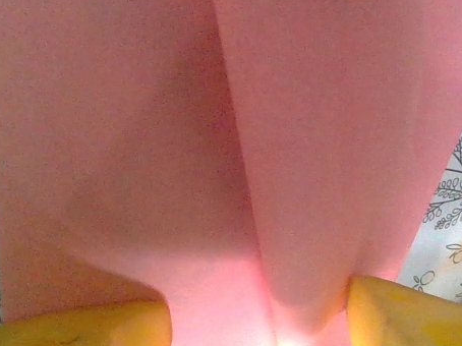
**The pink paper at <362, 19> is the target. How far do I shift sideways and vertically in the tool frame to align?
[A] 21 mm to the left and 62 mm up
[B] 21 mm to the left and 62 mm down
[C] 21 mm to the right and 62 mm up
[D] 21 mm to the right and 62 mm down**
[C]

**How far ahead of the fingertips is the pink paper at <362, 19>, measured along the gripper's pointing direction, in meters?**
0.008 m

